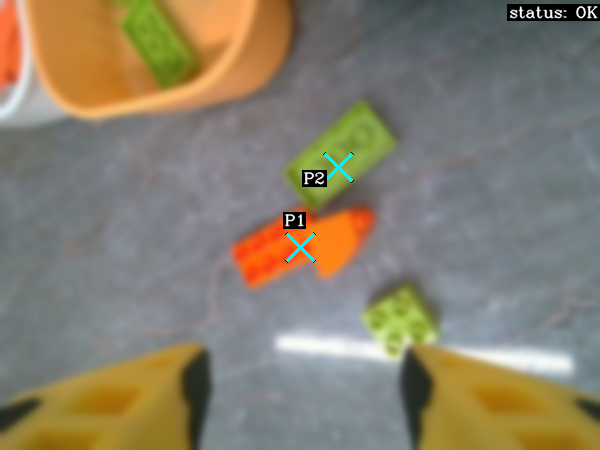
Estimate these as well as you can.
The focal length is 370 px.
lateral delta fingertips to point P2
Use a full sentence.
The left-right offset of point P2 with respect to the end effector is 0.020 m to the right.

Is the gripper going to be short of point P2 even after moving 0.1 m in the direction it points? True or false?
True

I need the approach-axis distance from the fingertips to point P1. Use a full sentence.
The remaining forward travel before the fingers are even with point P1 is 0.129 m.

